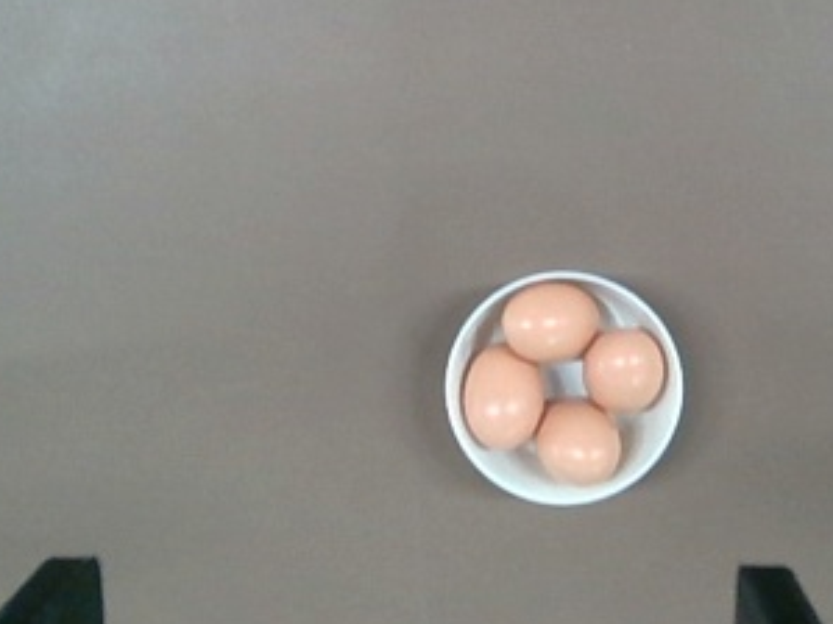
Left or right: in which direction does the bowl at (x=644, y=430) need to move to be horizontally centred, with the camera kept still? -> left
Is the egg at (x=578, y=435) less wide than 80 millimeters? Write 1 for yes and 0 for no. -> 1
